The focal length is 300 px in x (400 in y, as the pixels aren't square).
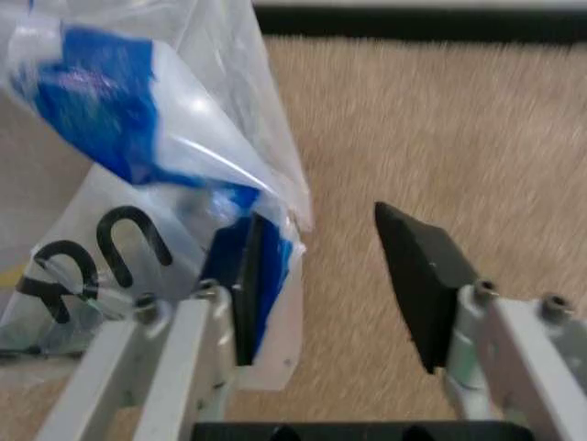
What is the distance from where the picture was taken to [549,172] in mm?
365

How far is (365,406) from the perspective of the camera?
33.4cm

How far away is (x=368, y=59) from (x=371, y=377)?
0.358 m

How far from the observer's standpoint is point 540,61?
410 mm

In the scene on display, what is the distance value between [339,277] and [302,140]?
6.81 inches

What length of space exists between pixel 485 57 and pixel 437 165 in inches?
6.22

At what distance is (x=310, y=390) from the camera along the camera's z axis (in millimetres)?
351

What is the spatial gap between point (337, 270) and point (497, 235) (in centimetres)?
19.6

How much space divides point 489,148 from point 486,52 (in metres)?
0.123

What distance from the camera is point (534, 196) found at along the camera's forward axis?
361 millimetres

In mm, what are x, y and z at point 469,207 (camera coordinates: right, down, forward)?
(227, -16, 372)

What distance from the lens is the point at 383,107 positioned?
44.2 centimetres

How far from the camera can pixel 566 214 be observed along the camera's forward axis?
1.138 feet

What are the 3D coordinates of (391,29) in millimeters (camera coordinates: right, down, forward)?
(154, -222, 447)

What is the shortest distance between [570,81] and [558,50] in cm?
3.6

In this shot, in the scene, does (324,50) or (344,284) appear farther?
(324,50)

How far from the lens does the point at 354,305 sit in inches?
14.35

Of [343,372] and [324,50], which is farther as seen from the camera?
[324,50]

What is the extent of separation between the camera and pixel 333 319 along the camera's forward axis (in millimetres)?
366

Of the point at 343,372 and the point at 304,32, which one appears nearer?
the point at 343,372

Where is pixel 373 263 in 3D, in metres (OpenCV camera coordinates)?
(0.106, 0.037, 0.374)
